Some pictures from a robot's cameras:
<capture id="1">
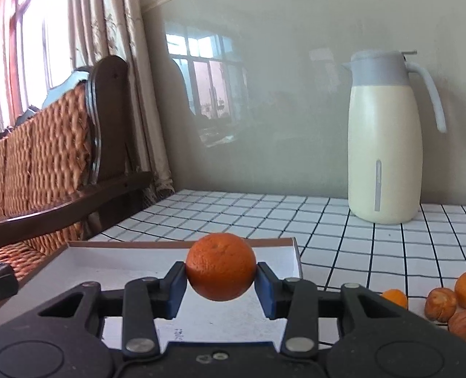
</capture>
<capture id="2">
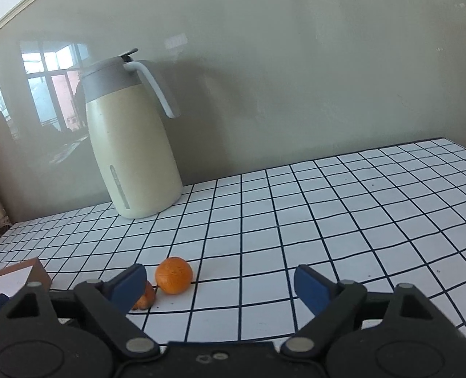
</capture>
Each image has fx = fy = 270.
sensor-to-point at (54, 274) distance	33.2 centimetres.
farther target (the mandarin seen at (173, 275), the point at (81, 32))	The point at (81, 32).
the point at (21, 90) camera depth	48.1 centimetres.
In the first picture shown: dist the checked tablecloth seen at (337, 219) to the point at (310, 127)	20.8 centimetres.
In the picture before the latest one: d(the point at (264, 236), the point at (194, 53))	47.9 centimetres.
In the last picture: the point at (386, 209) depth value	30.5 centimetres.
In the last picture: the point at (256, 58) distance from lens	45.8 centimetres.
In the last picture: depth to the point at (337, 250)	26.5 centimetres.
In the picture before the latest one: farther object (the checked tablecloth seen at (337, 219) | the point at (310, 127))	The point at (310, 127).
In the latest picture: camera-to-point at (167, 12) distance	42.5 centimetres.
